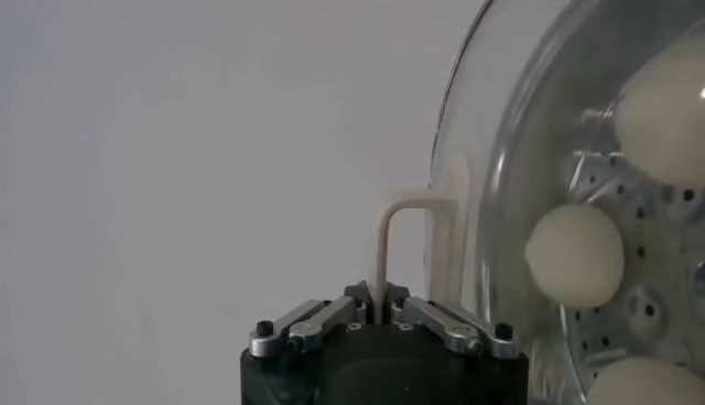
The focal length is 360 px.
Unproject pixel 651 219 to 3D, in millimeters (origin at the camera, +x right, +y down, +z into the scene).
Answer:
(200, 10, 241)

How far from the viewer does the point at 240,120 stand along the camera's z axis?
0.425 m

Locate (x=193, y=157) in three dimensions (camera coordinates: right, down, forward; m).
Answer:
(-0.195, -0.056, 0.435)

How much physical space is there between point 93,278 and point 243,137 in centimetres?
28.4

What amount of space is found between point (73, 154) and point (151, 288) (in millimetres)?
192

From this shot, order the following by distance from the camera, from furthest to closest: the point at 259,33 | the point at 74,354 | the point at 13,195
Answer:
the point at 74,354
the point at 13,195
the point at 259,33

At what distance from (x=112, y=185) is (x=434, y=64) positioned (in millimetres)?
418

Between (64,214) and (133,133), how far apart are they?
143 mm

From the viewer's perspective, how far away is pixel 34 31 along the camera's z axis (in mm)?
403

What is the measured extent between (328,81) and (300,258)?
0.737 feet

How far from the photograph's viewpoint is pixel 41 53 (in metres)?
0.408

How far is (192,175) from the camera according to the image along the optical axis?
0.441 m

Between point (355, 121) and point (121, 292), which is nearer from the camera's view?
point (355, 121)

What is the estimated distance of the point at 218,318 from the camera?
496 millimetres

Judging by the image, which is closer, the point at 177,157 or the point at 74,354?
the point at 177,157

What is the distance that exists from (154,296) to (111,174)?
169mm

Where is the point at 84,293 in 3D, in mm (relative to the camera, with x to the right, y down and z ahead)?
(-362, 119, 480)

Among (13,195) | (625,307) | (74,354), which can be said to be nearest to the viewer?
(625,307)

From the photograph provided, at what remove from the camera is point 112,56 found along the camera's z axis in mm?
409

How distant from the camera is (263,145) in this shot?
0.434 metres

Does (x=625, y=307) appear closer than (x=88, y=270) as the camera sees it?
Yes

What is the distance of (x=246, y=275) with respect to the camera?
0.481m

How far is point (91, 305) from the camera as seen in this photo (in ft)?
1.589
